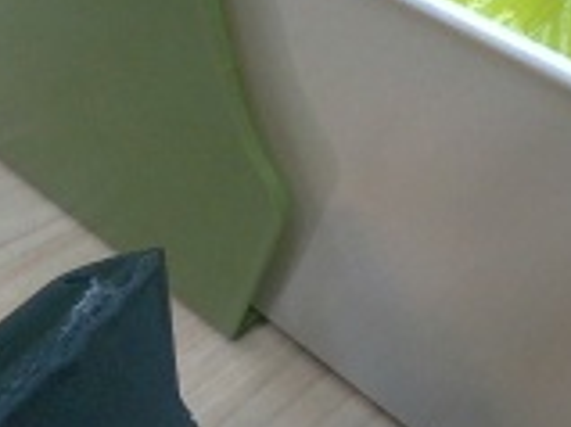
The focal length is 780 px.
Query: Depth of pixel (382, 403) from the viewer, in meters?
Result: 0.18 meters.
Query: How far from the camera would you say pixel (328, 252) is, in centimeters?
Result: 15 centimeters.
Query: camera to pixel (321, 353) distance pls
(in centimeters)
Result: 18 centimeters.
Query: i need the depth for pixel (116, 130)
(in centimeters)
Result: 18 centimeters.
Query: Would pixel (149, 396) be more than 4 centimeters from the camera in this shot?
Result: Yes.
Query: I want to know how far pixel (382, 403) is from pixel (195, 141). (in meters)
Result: 0.07 meters.
